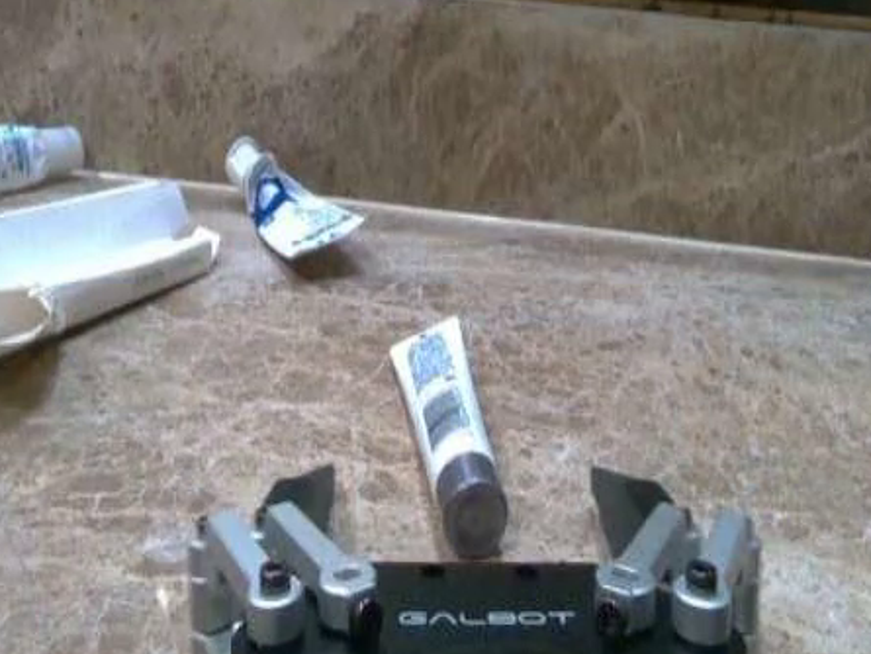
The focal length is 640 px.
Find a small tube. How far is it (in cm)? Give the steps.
Position in the image: (449, 433)
Opposite edges: (418, 449), (486, 431)
Span in pixels = √((486 − 418)² + (449 − 431)²) = 70 px
True span ≈ 2.6 cm
Depth = focal length × true span ÷ span in pixels = 640 × 2.6 ÷ 70 = 23.8 cm
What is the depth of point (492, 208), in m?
0.491
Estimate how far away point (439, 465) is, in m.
0.214
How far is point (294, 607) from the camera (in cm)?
12.3
